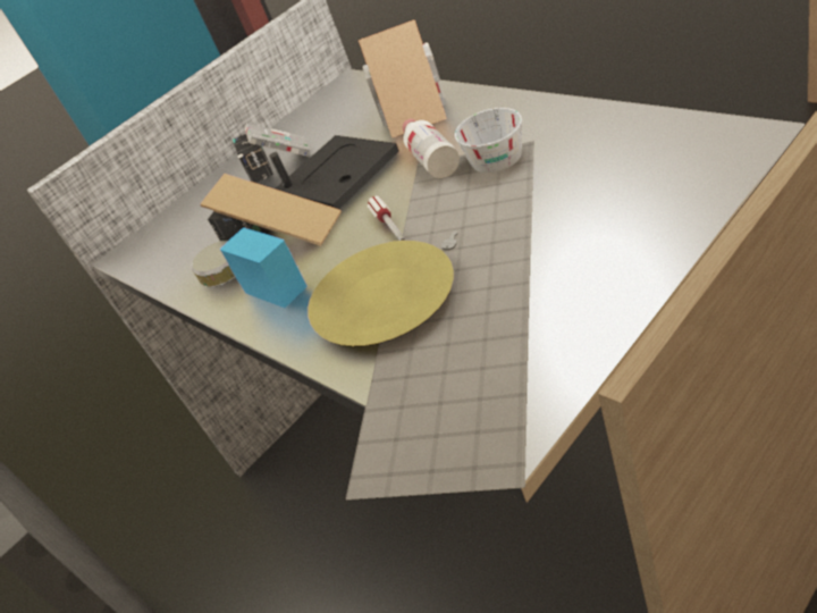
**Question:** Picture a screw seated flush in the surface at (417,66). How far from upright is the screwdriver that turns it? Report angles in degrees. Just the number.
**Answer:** 62

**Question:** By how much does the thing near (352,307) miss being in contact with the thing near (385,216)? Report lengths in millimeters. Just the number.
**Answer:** 9

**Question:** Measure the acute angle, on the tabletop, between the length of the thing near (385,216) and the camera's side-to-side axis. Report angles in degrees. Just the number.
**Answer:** 68

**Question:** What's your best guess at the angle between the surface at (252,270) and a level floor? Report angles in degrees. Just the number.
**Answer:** 90

